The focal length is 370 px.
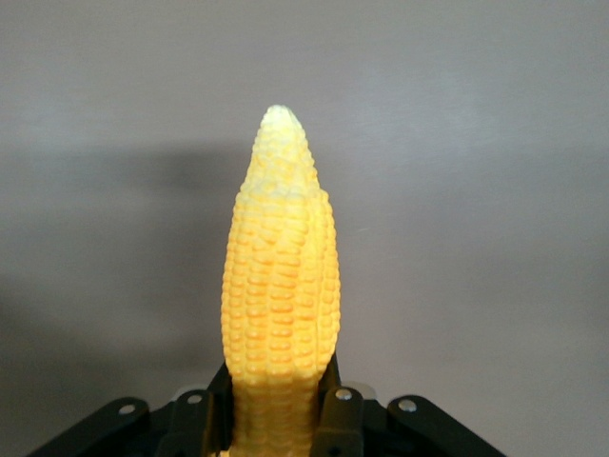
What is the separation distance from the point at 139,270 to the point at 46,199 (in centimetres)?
9.1

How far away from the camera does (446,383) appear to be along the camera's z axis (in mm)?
331

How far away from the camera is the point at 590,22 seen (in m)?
0.269

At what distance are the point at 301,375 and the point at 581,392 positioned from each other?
0.344m

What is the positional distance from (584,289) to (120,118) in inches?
16.01

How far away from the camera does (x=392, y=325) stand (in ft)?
1.044

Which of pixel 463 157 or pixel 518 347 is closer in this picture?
pixel 463 157

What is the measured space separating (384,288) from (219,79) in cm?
21.1

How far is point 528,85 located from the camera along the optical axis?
0.278 m

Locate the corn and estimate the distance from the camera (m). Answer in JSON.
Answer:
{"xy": [281, 276], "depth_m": 0.126}

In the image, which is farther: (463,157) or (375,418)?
(463,157)

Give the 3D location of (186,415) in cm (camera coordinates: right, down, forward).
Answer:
(-3.5, 5.4, 10.6)

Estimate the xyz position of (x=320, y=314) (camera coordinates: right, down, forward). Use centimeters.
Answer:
(0.5, 3.0, 13.2)

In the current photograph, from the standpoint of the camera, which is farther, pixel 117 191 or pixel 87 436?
pixel 117 191

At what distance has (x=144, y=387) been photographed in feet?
1.073

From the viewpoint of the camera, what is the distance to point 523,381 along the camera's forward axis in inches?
13.08

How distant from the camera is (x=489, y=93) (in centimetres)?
27.9

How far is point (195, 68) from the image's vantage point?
0.272 meters
